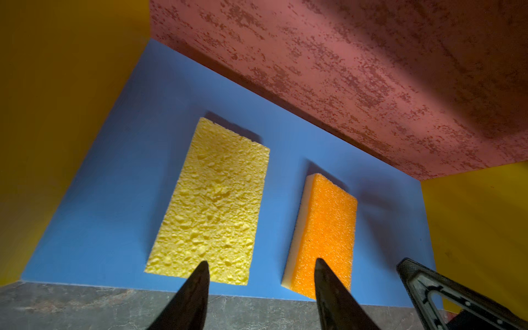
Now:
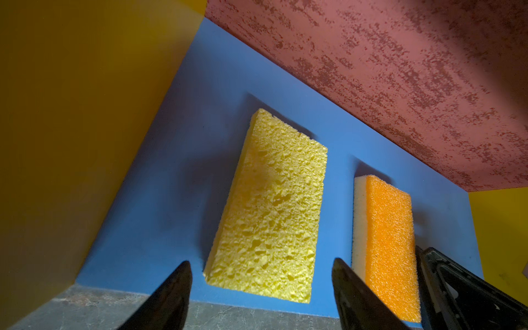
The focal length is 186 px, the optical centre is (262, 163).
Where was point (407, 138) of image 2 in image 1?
[363, 135]
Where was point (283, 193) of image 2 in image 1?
[223, 190]
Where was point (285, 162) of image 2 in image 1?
[225, 163]
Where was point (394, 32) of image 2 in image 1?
[328, 43]
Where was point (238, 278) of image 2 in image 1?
[175, 266]
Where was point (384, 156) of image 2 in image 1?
[333, 153]
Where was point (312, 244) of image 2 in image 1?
[251, 234]
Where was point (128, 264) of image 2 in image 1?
[73, 260]
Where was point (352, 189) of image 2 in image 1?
[302, 185]
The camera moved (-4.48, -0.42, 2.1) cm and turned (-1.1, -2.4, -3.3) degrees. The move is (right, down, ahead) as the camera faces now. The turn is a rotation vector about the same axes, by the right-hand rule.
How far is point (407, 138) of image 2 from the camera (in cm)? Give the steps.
Match in image 1: (363, 135)
Lens distortion: small
With the camera's turn undone = (363, 135) rotated by (1.1, 2.4, 3.3) degrees = (375, 137)
Shift in x = 375 - 407 = -32 px
Pixels from centre = 375 - 262 = 113 px
Depth = (focal length * move right - pixels from centre * move ahead) / shift = (186 * (-4.48) - 113 * 2.1) / (-32) = (-833.28 - 237.3) / (-32) = -1070.58 / (-32) = 33.5 cm
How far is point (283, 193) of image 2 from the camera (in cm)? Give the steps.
Match in image 1: (223, 190)
Lens distortion: small
With the camera's turn undone = (223, 190) rotated by (1.1, 2.4, 3.3) degrees = (230, 184)
Shift in x = 230 - 283 = -53 px
Pixels from centre = 230 - 262 = -32 px
Depth = (focal length * move right - pixels from centre * move ahead) / shift = (186 * (-4.48) - (-32) * 2.1) / (-53) = (-833.28 - (-67.2)) / (-53) = -766.08 / (-53) = 14.5 cm
